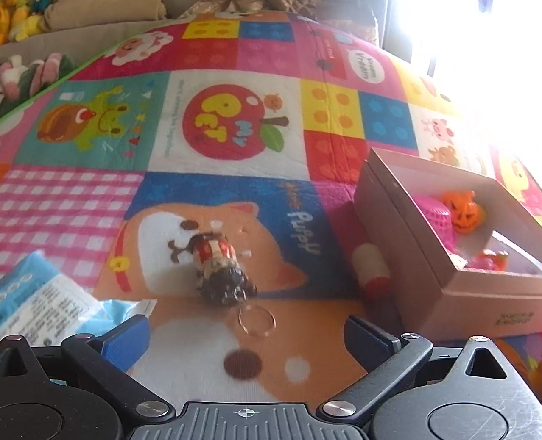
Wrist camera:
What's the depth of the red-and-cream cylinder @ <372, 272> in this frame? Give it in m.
0.228 m.
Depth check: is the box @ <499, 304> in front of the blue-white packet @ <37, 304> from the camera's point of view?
Nope.
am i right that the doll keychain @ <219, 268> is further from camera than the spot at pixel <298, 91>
Nope.
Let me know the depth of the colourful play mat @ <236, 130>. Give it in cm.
41.5 cm.
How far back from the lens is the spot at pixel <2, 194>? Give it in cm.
27.6 cm.
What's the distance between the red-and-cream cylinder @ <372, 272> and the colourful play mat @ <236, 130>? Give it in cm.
27.4 cm.
